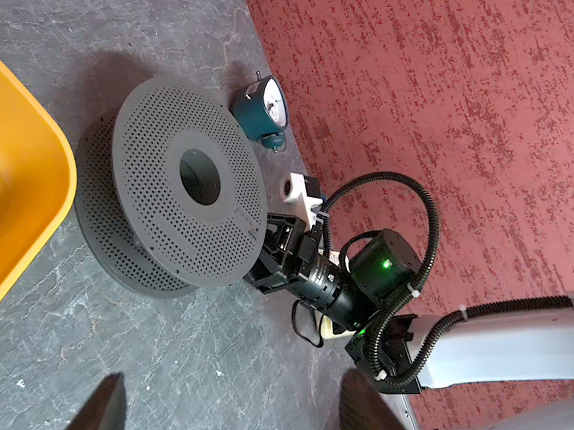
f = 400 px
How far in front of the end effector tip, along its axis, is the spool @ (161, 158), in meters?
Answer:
0.265
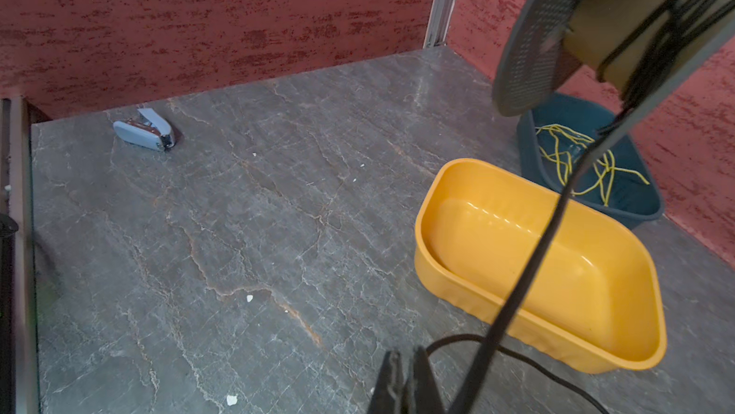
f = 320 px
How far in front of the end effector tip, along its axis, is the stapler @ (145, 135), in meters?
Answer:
0.314
